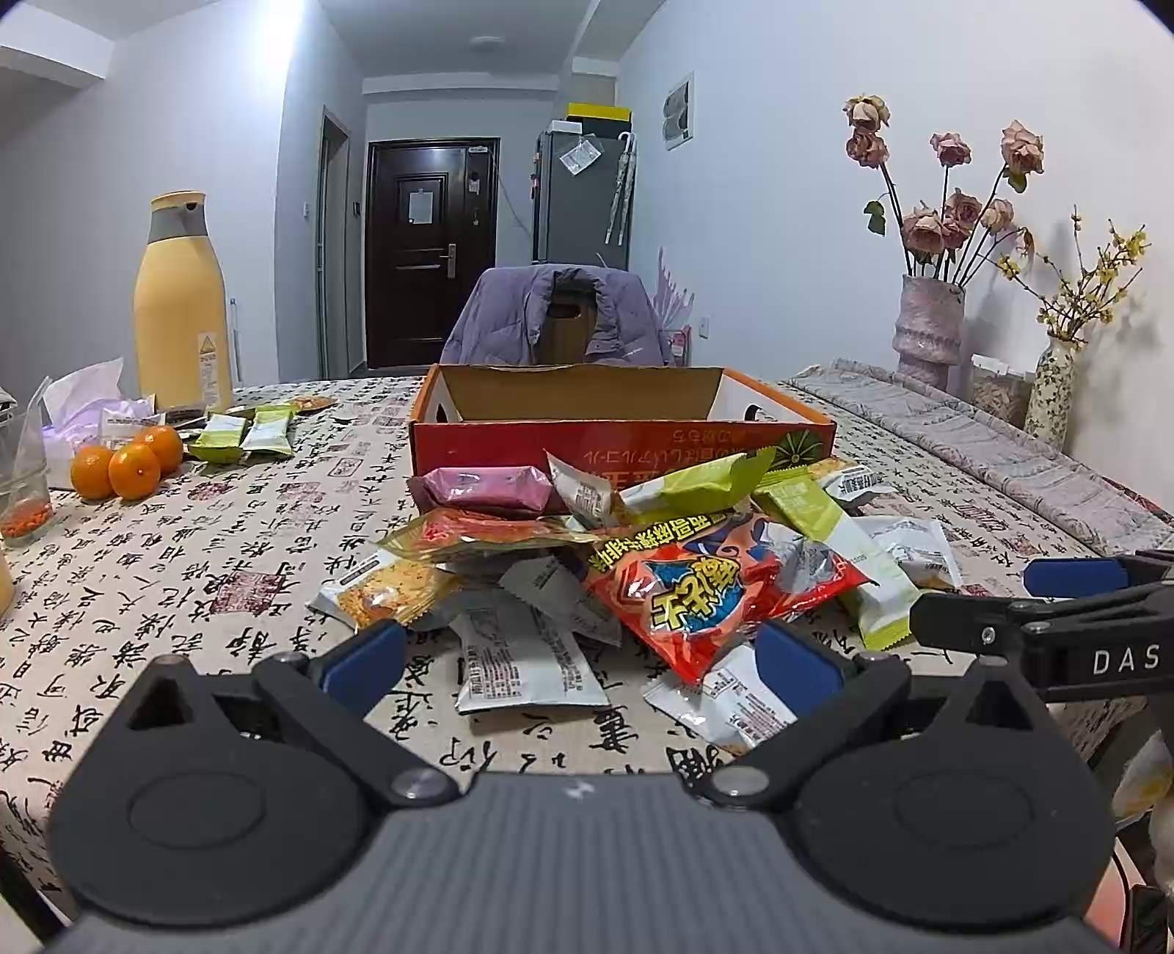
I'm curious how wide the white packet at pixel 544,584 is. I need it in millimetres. Somewhere near 21 mm.
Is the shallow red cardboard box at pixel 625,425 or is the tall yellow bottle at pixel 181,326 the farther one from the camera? The farther one is the tall yellow bottle.
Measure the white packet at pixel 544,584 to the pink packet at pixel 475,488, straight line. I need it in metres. approx 0.087 m
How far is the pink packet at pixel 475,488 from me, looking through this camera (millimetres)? About 312 mm from the camera.
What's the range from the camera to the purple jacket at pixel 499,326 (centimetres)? Depth: 133.8 cm.
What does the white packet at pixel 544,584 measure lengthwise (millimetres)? Best guess, 62 mm.
